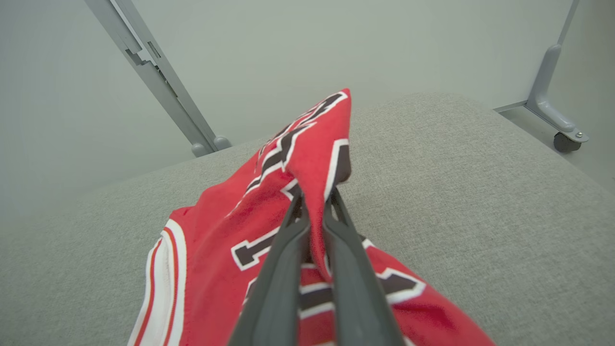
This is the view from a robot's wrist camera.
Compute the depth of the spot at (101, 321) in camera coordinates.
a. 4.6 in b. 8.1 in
b.

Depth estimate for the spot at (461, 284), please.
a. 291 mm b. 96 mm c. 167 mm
c.

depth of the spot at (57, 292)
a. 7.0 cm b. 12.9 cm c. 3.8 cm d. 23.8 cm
d.

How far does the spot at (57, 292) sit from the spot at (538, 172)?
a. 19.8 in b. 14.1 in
a.

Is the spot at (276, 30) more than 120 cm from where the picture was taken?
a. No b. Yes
a.

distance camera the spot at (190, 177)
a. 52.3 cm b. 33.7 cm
b.

